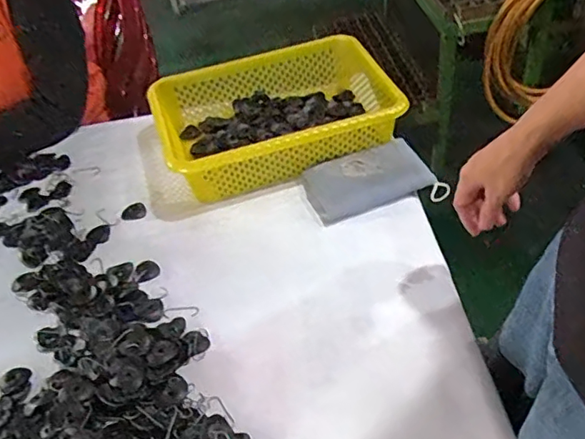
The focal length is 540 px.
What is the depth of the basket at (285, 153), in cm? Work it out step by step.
Opposite edges: (162, 153), (401, 91)
Real size ≈ 38.9 cm
Size in pixels = √((401 - 162)² + (153 - 91)²) = 247 px
Depth = focal length × real size / size in pixels = 540 × 38.9 / 247 = 85.0 cm
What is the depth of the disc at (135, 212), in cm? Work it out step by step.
Opposite edges: (120, 216), (146, 209)
Real size ≈ 4.0 cm
Size in pixels = √((146 - 120)² + (216 - 209)²) = 27 px
Depth = focal length × real size / size in pixels = 540 × 4.0 / 27 = 80.0 cm
